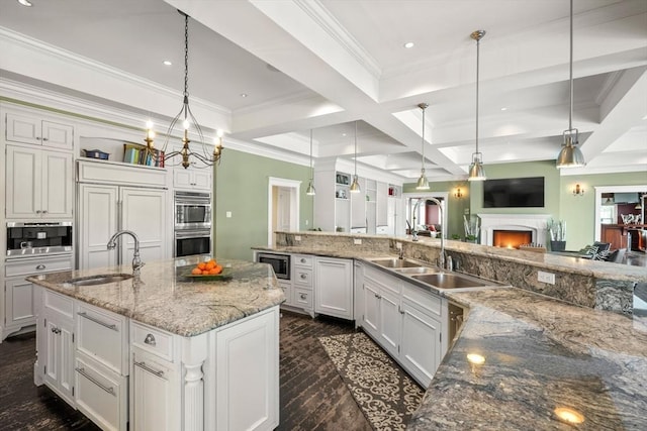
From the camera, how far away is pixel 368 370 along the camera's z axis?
2645 millimetres

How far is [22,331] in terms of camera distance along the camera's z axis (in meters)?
3.41

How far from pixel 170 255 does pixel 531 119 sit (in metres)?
5.82

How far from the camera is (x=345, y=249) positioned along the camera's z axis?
14.2 feet

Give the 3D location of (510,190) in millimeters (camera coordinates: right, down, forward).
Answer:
(4900, -664, 8016)

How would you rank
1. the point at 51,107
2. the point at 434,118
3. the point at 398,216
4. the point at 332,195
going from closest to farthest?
the point at 51,107 < the point at 434,118 < the point at 332,195 < the point at 398,216

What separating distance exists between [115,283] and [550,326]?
256 cm

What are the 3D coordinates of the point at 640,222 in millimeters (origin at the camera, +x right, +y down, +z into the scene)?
(9486, 212, 9133)

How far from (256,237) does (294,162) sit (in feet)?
6.72

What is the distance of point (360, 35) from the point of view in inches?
106

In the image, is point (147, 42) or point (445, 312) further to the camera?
point (147, 42)

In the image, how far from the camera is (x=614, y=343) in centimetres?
122

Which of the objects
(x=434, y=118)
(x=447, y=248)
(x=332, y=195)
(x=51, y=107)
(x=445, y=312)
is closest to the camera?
(x=445, y=312)

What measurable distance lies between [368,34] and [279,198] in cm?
536

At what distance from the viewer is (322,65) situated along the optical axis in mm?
2576

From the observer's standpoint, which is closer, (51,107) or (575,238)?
(51,107)

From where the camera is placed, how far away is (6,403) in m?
2.16

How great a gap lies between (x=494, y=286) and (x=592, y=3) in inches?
88.2

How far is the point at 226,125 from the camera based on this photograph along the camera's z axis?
4914 mm

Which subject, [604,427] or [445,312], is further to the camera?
[445,312]

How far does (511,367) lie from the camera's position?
995 mm

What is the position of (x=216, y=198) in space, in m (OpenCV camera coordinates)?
(-1.83, -0.30, 5.24)

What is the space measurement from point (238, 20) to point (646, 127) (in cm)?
700
